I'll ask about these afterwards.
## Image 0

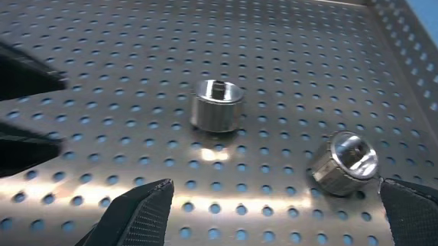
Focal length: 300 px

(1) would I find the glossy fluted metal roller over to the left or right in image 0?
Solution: right
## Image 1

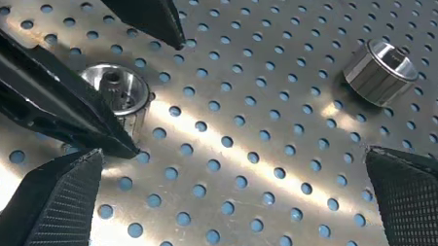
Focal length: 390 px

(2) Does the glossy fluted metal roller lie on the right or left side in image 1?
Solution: right
